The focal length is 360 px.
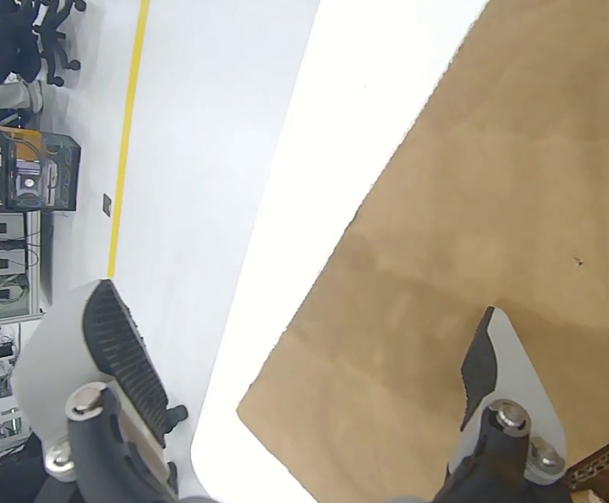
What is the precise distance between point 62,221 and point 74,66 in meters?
1.060

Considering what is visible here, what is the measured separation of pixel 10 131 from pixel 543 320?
2.816 meters

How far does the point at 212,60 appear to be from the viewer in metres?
1.487

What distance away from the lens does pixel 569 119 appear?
0.103 metres

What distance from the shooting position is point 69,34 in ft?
7.721

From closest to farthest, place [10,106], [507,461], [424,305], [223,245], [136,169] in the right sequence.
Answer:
[507,461]
[424,305]
[223,245]
[136,169]
[10,106]

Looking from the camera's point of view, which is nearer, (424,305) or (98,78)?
(424,305)

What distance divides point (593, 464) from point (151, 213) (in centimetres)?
195.6

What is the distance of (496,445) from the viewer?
0.245 ft

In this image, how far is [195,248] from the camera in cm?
161.9

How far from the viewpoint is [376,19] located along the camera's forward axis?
333mm

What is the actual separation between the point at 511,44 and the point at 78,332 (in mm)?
143

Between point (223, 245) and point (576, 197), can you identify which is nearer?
point (576, 197)

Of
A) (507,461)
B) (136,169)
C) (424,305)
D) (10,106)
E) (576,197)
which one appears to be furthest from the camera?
(10,106)

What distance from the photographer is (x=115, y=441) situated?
2.79 inches

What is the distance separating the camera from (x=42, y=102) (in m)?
2.626

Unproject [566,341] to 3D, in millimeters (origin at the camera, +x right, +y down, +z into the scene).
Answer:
(85, 29, 112)

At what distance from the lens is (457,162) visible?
0.120m

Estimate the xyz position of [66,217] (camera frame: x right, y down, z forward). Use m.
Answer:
(-1.690, -0.247, 2.549)

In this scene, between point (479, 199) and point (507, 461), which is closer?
point (507, 461)

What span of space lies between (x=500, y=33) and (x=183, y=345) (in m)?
1.821

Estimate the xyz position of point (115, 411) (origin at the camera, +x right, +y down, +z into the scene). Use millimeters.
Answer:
(-43, 36, 78)

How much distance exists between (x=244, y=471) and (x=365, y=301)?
0.491m
